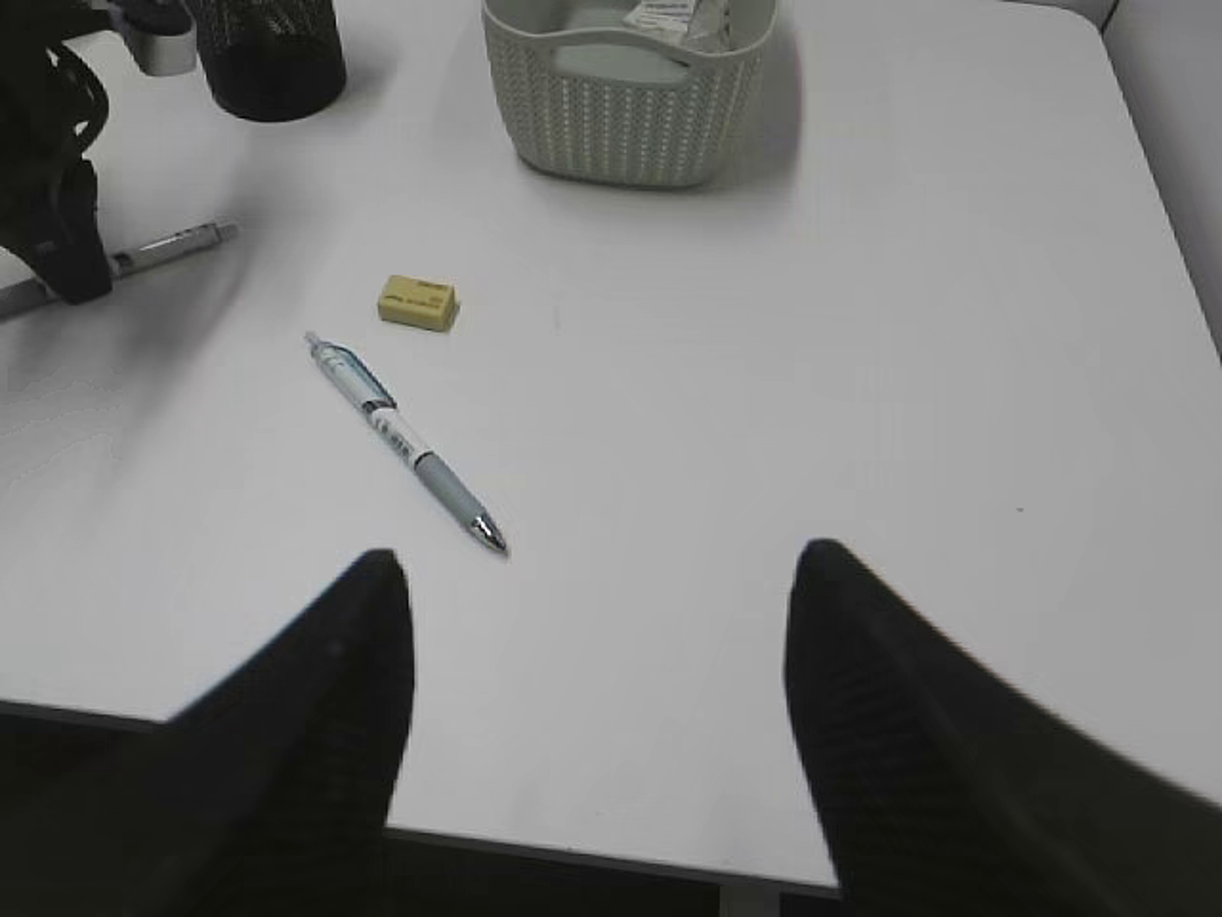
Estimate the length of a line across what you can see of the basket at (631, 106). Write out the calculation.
True span: about 13.1 cm
Edges: (495, 95), (753, 95)
Span in pixels = 753 - 495 = 258 px
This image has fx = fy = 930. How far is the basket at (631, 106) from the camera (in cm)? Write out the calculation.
Distance = focal length * true span / span in pixels = 930 * 13.1 / 258 = 47.2 cm
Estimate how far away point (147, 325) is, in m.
0.436
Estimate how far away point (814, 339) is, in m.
0.450
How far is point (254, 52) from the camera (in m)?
0.503
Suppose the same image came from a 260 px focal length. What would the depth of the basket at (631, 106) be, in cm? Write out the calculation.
Distance = focal length * true span / span in pixels = 260 * 13.1 / 258 = 13.2 cm
